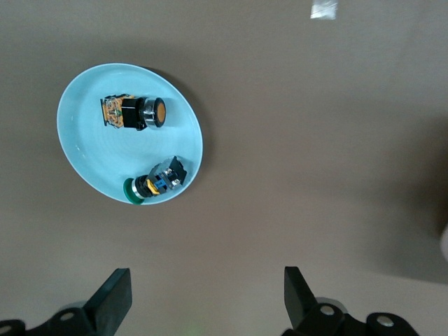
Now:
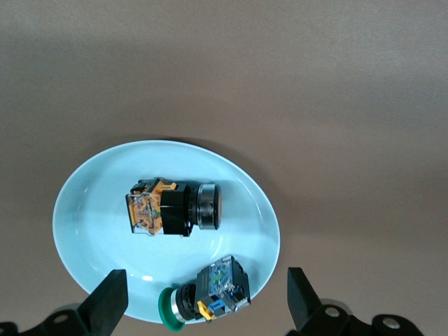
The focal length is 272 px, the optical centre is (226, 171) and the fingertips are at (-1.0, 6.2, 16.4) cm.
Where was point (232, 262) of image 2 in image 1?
[173, 158]
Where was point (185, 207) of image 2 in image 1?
[137, 108]
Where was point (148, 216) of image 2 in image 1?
[114, 114]
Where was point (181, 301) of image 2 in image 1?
[138, 183]
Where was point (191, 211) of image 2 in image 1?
[140, 111]
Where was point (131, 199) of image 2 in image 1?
[104, 101]
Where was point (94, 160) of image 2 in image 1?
[83, 75]
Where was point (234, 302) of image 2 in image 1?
[170, 181]
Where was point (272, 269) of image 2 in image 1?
[198, 164]
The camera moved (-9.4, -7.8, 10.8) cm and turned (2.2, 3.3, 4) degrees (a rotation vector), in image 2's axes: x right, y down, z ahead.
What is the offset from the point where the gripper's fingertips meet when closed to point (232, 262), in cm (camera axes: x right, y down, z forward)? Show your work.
Match in image 1: (173, 158)
Lens distortion: small
With the camera's turn undone = (173, 158) rotated by (-2.2, -3.3, -4) degrees = (156, 173)
Shift in y = 173 - 262 = -89 px
Pixels from centre = 173 - 171 = 2 px
Depth = (focal length · move down - pixels from centre · move ahead) / shift = (272 · (-7.8) - 2 · 10.8) / (-89) = (-2121.6 - 21.6) / (-89) = -2143.2 / (-89) = 24.1 cm
Right of the camera = (x - centre x) · depth / focal length = (232 - 226) · 24.1 / 272 = 0.5 cm
Down from the camera = (y - centre y) · depth / focal length = (262 - 171) · 24.1 / 272 = 8.1 cm
From the fingertips = (right, down, depth) - fingertips = (0.5, 8.1, 24.1) - (-1.0, 6.2, 16.4) = (1.5, 1.9, 7.7) cm
Would closing now pinch that exact spot? no
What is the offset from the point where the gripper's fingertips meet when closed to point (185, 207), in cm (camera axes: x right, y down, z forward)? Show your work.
Match in image 1: (137, 108)
Lens distortion: small
With the camera's turn undone = (137, 108) rotated by (-2.2, -3.3, -4) degrees = (116, 125)
Shift in y = 125 - 207 = -82 px
Pixels from centre = 125 - 171 = -46 px
Depth = (focal length · move down - pixels from centre · move ahead) / shift = (272 · (-7.8) - (-46) · 10.8) / (-82) = (-2121.6 - (-496.8)) / (-82) = -1624.8 / (-82) = 19.8 cm
Right of the camera = (x - centre x) · depth / focal length = (185 - 226) · 19.8 / 272 = -3.0 cm
Down from the camera = (y - centre y) · depth / focal length = (207 - 171) · 19.8 / 272 = 2.6 cm
From the fingertips = (right, down, depth) - fingertips = (-3.0, 2.6, 19.8) - (-1.0, 6.2, 16.4) = (-2.0, -3.6, 3.4) cm
Would closing now pinch that exact spot? no
